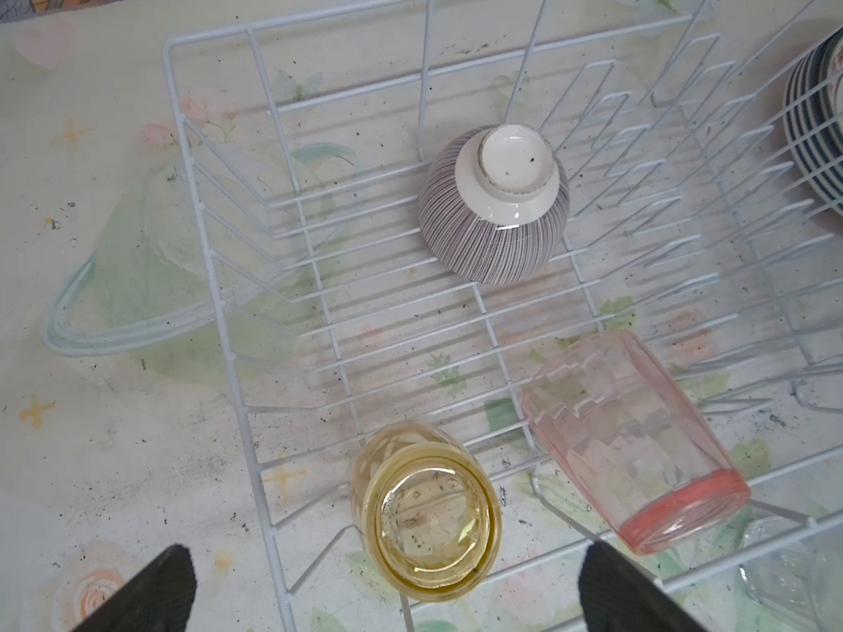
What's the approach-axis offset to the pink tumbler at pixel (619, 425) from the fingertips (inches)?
Roughly 3.9 inches.
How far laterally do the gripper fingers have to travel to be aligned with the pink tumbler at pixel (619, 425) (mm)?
Roughly 118 millimetres right.
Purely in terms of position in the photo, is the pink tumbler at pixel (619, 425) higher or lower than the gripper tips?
In the photo, the pink tumbler at pixel (619, 425) appears higher than the gripper tips.
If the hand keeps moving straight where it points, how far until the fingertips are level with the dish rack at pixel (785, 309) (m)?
0.241 metres from the fingertips.
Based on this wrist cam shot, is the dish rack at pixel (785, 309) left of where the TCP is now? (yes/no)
no
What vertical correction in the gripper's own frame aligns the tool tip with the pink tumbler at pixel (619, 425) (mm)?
It's 38 millimetres down in the gripper's frame.
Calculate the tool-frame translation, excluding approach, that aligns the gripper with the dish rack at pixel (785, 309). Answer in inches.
Go 13.0 inches right and 1.5 inches down.
